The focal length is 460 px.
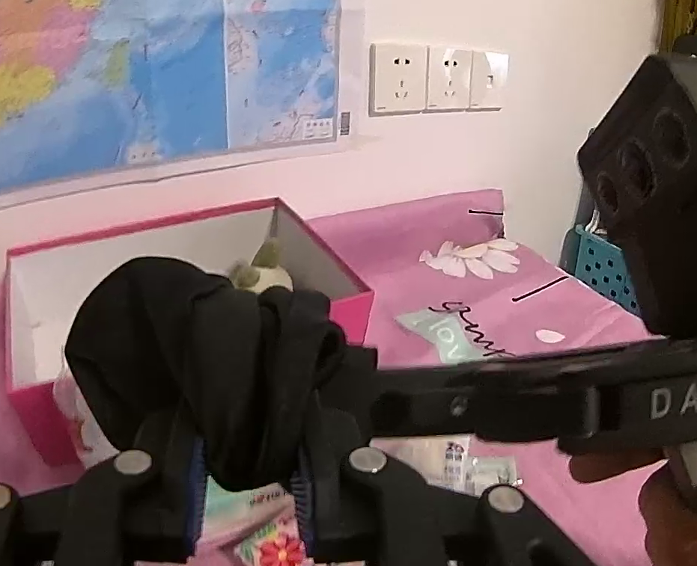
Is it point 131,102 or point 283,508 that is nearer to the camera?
point 283,508

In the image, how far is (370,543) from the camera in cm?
7.3

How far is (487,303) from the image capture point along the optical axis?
0.516 m

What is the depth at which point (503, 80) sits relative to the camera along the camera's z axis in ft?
2.028

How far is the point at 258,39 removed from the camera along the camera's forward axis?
0.408m

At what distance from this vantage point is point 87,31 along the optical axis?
1.021ft

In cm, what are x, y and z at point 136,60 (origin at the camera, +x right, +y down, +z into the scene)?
(-18.5, -20.5, 35.1)

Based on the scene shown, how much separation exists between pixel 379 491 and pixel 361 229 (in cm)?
50.6

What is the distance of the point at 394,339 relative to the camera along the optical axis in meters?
0.461

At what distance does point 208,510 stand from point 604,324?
0.486 m

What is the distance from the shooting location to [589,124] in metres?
0.815

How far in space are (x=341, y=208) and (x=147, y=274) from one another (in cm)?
47.2

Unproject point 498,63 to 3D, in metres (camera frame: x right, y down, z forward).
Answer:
(0.235, -0.310, 0.597)

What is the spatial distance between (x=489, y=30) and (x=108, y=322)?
64.5 cm

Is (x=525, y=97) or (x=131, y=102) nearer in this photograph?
(x=131, y=102)

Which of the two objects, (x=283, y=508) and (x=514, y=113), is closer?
(x=283, y=508)

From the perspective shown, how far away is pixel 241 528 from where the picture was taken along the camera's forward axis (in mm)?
262

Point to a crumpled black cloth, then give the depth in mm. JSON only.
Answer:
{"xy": [176, 342], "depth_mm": 99}
